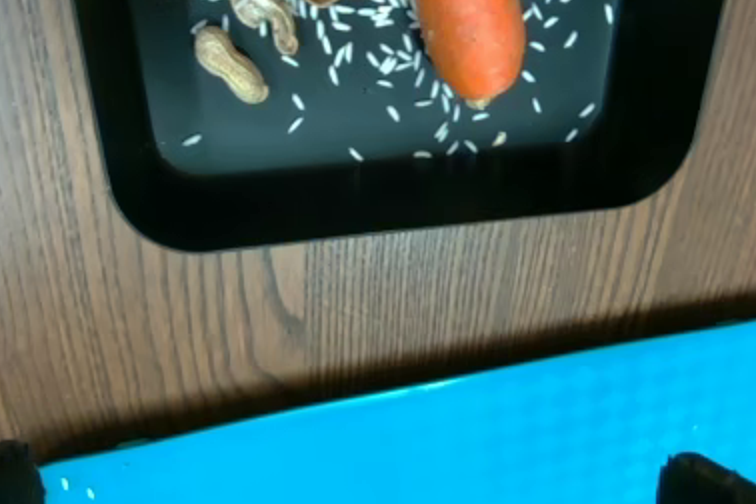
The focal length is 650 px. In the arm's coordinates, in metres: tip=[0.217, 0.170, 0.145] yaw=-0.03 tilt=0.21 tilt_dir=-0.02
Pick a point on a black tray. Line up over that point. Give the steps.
Black tray: at (261, 189)
Spot straight below the gripper: (258, 158)
Error right in the image ≈ 0.000 m
Error up in the image ≈ -0.009 m
Image right, in the arm's axes = (cos(yaw), sin(yaw)) = (cos(-0.03), sin(-0.03)) = (1.000, -0.030)
Image up, in the arm's axes = (-sin(yaw), cos(yaw)) = (0.030, 1.000)
Move = error right × image right + error up × image up = 0.000 × (1.000, -0.030) + (-0.009) × (0.030, 1.000) = (0.000, -0.009) m
Goal = tip + move = (0.217, 0.170) + (0.000, -0.009) = (0.217, 0.161) m
Length of the move = √(0.000² + (-0.009)²) = 0.009 m
Lined up before the move (within 0.02 m)? 0.009 < 0.02, so yes
